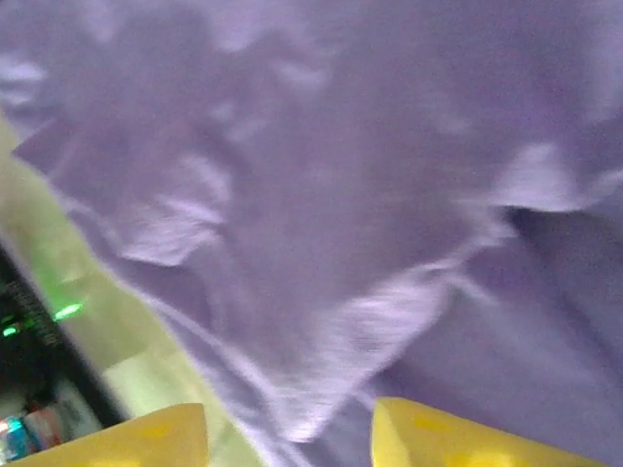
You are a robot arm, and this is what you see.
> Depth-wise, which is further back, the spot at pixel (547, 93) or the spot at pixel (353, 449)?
the spot at pixel (353, 449)
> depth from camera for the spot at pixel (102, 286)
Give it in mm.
around 236 mm
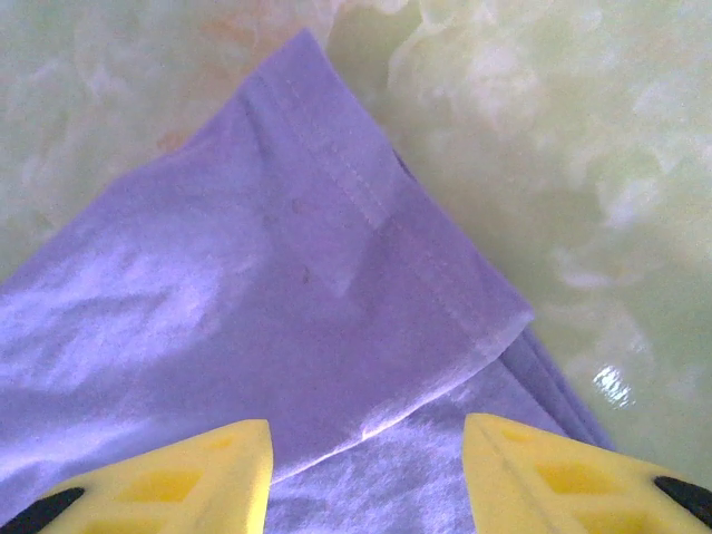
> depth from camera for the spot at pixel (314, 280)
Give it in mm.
around 151 mm
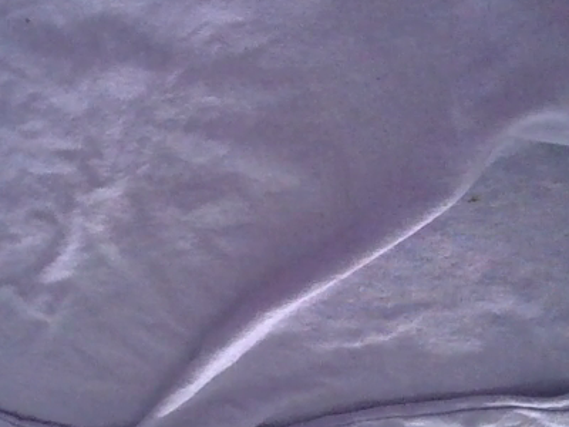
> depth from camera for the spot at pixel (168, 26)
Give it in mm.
around 198 mm
